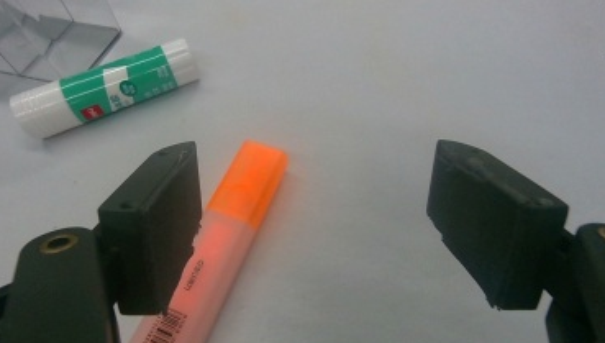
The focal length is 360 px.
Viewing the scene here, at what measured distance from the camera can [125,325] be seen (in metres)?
0.14

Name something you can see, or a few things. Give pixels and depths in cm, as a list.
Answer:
- glue stick [102, 87]: 18.5 cm
- highlighter [222, 242]: 14.4 cm

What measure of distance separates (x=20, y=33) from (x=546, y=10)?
32.5cm

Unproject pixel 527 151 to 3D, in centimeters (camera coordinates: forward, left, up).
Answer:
(18.3, -11.3, 1.0)

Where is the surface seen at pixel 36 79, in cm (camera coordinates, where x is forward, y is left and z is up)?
(22.1, 17.1, 5.9)

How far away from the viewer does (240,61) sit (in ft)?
0.74

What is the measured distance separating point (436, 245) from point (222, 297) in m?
0.09

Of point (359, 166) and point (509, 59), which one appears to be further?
point (509, 59)

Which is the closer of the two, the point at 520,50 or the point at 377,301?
the point at 377,301

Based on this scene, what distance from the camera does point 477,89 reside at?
207 mm

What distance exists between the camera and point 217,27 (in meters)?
0.24

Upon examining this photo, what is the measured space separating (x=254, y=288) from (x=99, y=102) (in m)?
0.13

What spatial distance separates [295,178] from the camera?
0.18 metres

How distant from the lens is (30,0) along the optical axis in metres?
0.18

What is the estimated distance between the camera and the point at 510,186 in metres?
0.07

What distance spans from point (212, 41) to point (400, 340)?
20.6 cm

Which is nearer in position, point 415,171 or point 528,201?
point 528,201

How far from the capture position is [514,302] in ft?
0.24
